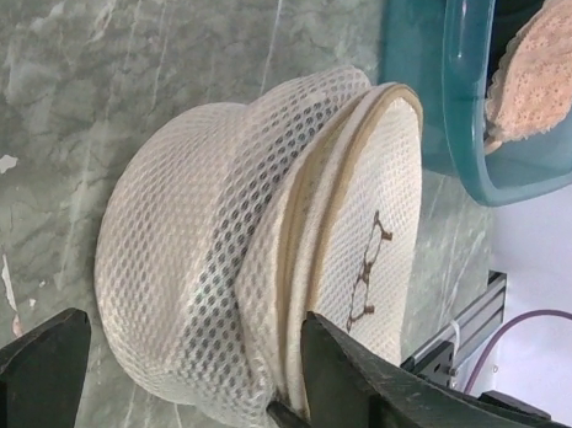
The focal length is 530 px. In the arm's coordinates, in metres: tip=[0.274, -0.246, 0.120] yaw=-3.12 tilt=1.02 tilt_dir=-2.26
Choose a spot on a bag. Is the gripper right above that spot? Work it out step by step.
Bag: pixel (236, 255)
Where the gripper would land: (15, 264)
Offset right in the image ~ 0.044 m
Offset up in the image ~ 0.010 m
Image right, in the arm's axes = (cos(yaw), sin(yaw)) = (cos(-3.12), sin(-3.12)) = (-1.000, -0.022)
Image up, in the arm's axes = (-sin(yaw), cos(yaw)) = (0.022, -1.000)
Move = offset right * image right + offset up * image up = 0.044 * (-1.000, -0.022) + 0.010 * (0.022, -1.000) = (-0.044, -0.011) m
New position = tip + move = (0.274, -0.246) + (-0.044, -0.011) = (0.230, -0.257) m
Length of the move = sqrt((-0.044)**2 + (-0.011)**2) = 0.045 m
Lined up (within 0.02 m)? 0.045 >= 0.02, so no
